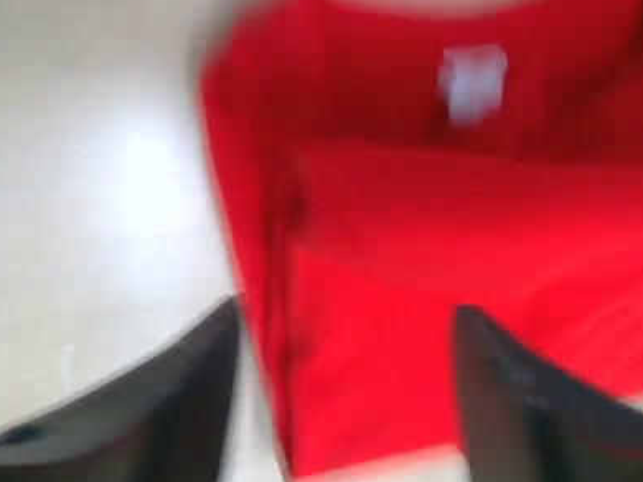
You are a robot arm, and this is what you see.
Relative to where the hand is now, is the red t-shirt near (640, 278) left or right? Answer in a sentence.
Horizontally, the red t-shirt is offset from the gripper to the right.
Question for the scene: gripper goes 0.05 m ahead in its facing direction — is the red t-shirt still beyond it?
Yes.
